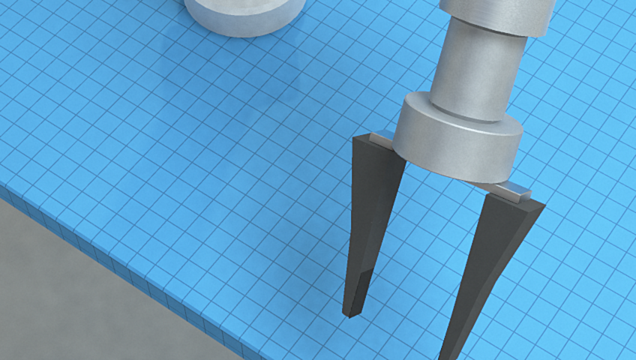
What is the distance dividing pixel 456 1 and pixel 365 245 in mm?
160

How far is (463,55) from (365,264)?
0.147 m

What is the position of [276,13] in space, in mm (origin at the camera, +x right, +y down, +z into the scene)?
(-33, -133, 992)

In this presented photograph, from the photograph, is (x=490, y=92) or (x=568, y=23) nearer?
(x=490, y=92)

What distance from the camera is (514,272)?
0.887 meters

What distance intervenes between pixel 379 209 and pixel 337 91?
26.4cm

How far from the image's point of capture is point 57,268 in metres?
1.956

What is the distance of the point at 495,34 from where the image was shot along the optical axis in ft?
2.171

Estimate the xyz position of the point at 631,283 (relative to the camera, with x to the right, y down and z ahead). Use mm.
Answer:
(223, 73, 882)

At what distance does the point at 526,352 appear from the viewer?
2.798 ft

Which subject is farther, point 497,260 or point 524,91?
point 524,91

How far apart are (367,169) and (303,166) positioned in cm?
21.9

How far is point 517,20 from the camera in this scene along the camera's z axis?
65.2 centimetres

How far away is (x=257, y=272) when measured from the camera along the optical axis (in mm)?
889

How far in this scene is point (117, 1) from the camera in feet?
3.384

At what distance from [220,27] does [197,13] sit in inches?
0.90

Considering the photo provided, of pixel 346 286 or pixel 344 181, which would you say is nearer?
pixel 346 286

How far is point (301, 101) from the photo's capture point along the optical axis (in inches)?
38.31

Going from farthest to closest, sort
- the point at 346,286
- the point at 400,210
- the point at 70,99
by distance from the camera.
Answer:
the point at 70,99 > the point at 400,210 > the point at 346,286

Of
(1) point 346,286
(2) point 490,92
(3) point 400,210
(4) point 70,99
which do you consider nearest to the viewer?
(2) point 490,92

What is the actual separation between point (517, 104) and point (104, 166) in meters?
0.322

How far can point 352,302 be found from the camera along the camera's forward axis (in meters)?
0.748

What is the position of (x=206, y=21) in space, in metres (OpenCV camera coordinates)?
(-0.090, -0.128, 1.001)
